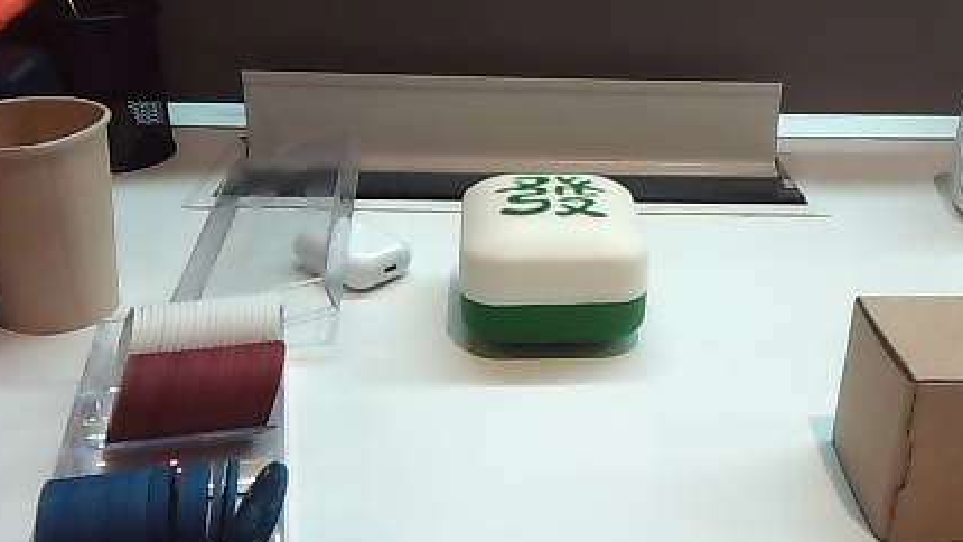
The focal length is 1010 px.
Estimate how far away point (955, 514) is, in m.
0.360
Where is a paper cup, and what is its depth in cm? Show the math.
Pixel: (25, 160)
Edge pixels: (15, 100), (27, 332)
Apparent size = √((27 - 15)² + (332 - 100)²) = 232 px
Real size ≈ 10.8 cm
Depth = focal length × real size / apparent size = 1010 × 10.8 / 232 = 47.0 cm
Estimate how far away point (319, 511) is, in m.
0.368
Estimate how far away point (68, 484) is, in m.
0.314
